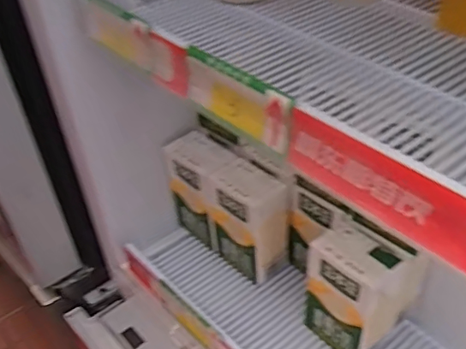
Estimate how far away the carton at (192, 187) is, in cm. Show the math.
Endpoints: (204, 133), (182, 226)
Physical span ~ 10.0 cm
Span in the image = sqrt((204 - 182)**2 + (226 - 133)**2) = 96 px
Focal length ~ 540 px
Distance from the camera = focal length * physical span / span in the image = 540 * 10.0 / 96 = 56.2 cm
